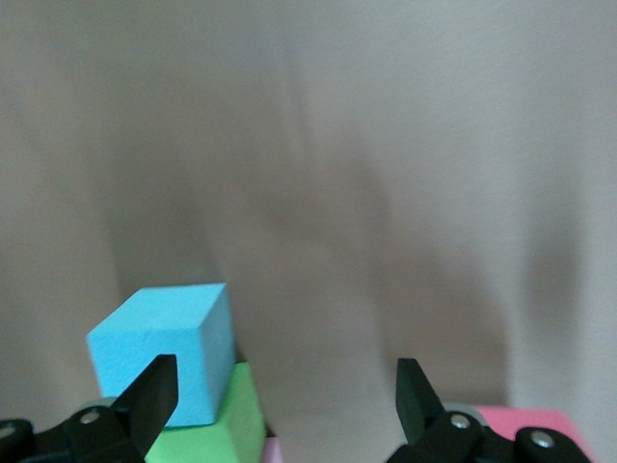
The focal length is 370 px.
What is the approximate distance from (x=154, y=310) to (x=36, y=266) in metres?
0.116

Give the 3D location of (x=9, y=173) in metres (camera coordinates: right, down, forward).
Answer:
(-0.201, -0.041, 0.246)

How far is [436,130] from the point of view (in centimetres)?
20.1

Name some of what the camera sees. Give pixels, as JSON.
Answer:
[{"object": "light blue block", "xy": [164, 348]}]

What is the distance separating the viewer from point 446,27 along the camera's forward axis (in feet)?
0.614

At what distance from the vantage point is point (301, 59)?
201mm

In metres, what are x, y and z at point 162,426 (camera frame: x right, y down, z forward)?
(-0.055, 0.070, 0.136)

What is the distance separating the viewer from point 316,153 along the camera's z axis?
213 millimetres

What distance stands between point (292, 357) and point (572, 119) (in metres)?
0.212

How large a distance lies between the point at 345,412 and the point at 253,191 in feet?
0.532

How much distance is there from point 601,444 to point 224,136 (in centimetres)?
30.1

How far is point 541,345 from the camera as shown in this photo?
0.732ft

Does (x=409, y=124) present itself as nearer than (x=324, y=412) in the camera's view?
Yes

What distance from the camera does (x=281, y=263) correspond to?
0.768 feet

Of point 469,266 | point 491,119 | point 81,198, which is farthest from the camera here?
point 81,198

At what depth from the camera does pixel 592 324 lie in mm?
215

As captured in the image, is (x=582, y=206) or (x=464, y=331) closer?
(x=582, y=206)

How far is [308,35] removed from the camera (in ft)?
0.648
